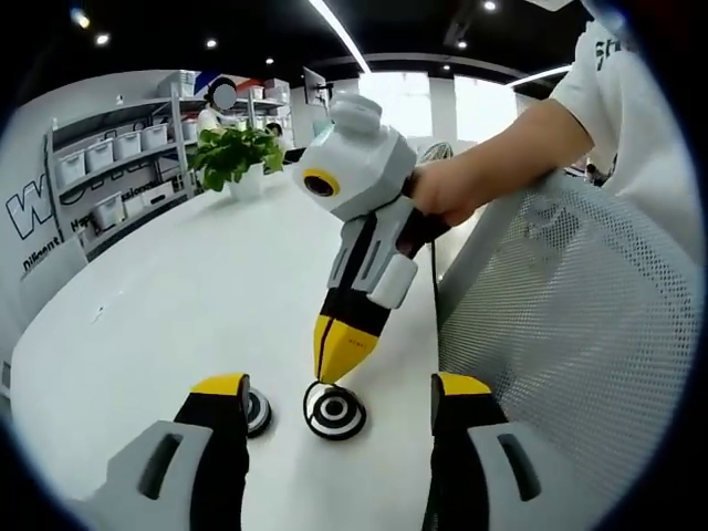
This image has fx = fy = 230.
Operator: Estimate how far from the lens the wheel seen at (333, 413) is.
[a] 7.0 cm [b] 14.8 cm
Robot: b
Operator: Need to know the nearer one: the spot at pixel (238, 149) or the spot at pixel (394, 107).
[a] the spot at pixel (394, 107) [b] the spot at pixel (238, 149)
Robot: b
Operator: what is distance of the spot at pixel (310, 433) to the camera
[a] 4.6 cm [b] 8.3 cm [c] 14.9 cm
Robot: c
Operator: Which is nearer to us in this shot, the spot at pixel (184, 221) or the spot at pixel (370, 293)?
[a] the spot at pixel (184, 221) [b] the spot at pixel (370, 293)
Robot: b
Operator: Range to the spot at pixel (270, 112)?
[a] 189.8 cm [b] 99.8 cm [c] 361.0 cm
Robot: c
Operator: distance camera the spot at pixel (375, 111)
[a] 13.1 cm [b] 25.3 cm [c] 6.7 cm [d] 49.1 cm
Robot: a
